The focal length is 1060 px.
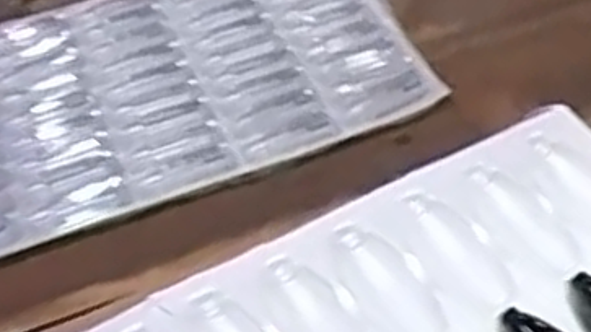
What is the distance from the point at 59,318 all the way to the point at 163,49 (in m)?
0.33

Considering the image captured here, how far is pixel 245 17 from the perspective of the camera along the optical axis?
107.4cm

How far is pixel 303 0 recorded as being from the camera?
3.527ft

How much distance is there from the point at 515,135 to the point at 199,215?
10.97 inches

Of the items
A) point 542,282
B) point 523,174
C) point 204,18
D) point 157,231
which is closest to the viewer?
point 542,282

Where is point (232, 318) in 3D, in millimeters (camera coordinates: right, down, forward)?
(-41, 98, 692)

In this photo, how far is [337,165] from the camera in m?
0.90

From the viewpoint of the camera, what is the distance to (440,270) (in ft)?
2.22

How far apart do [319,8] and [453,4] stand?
0.435 ft

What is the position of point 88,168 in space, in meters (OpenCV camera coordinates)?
(-0.171, 0.003, 0.920)

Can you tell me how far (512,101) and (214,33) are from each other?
0.31 metres

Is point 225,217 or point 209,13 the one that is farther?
point 209,13

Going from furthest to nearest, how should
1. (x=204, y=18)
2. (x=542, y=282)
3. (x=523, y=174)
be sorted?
1. (x=204, y=18)
2. (x=523, y=174)
3. (x=542, y=282)

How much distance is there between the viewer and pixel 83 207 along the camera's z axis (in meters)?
0.89

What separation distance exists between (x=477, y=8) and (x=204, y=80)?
10.94 inches

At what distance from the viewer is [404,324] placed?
2.109 ft

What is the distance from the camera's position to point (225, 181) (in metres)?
0.89

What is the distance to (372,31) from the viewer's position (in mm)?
990

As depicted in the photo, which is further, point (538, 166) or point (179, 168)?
point (179, 168)

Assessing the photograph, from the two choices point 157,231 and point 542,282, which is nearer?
point 542,282

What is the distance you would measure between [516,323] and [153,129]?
429 mm

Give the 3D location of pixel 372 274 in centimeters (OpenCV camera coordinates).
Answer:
(5.0, 7.1, 69.2)

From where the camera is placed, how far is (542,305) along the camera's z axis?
649mm
